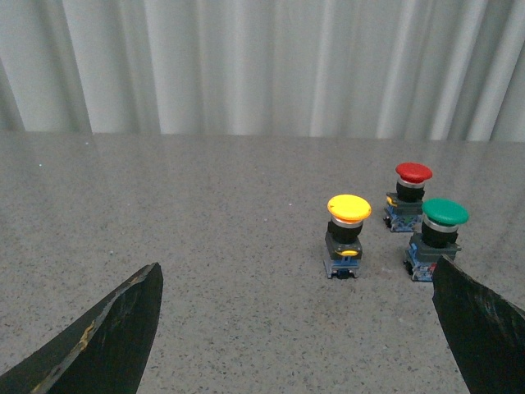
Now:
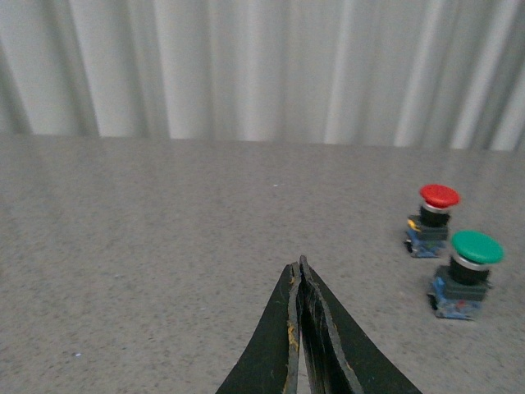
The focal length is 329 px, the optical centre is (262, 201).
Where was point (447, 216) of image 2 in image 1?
[422, 191]
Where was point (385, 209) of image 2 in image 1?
[367, 192]
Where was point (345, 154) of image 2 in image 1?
[330, 146]
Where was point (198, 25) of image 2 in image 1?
[187, 23]
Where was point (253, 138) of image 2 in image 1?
[242, 132]
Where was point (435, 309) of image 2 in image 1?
[411, 274]
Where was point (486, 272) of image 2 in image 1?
[454, 234]
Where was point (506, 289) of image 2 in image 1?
[476, 256]
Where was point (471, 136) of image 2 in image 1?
[449, 128]
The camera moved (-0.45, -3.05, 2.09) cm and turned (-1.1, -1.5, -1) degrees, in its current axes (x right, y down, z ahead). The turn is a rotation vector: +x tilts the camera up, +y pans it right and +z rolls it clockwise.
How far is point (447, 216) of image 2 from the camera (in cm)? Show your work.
Same point in image 1: (422, 191)
Lens distortion: small
With the camera's turn undone = (422, 191) rotated by (1.1, 1.5, 1) degrees = (433, 187)
Shift in y = 187 - 216 = -29 px
Pixels from centre = 187 - 201 = -14 px
Depth = (focal length * move down - pixels from centre * move ahead) / shift = (329 * (-3.05) - (-14) * 2.09) / (-29) = (-1003.45 - (-29.26)) / (-29) = -974.19 / (-29) = 33.6 cm
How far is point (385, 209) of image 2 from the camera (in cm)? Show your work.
Same point in image 1: (367, 192)
Lens distortion: small
With the camera's turn undone = (367, 192) rotated by (1.1, 1.5, 1) degrees = (377, 187)
Shift in y = 187 - 209 = -22 px
Pixels from centre = 187 - 201 = -14 px
Depth = (focal length * move down - pixels from centre * move ahead) / shift = (329 * (-3.05) - (-14) * 2.09) / (-22) = (-1003.45 - (-29.26)) / (-22) = -974.19 / (-22) = 44.3 cm
